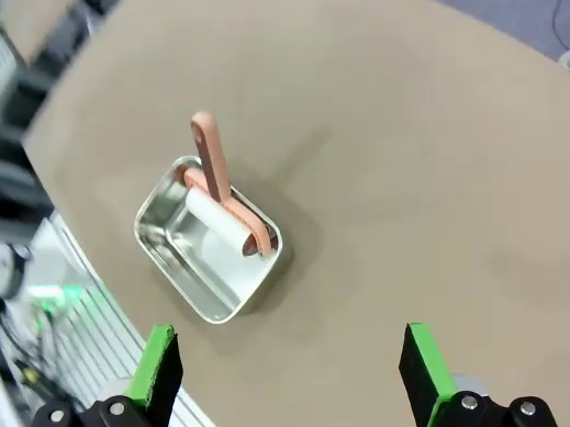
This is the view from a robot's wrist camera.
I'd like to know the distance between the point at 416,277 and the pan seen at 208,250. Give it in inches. 10.0 inches
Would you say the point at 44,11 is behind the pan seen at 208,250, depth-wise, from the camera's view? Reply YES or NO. YES
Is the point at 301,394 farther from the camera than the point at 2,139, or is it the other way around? the point at 2,139
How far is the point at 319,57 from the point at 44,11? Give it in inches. 64.9 inches
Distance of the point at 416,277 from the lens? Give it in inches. 15.2 inches
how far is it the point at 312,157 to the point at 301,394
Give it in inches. 10.6 inches
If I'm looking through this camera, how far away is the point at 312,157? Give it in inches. 18.2 inches
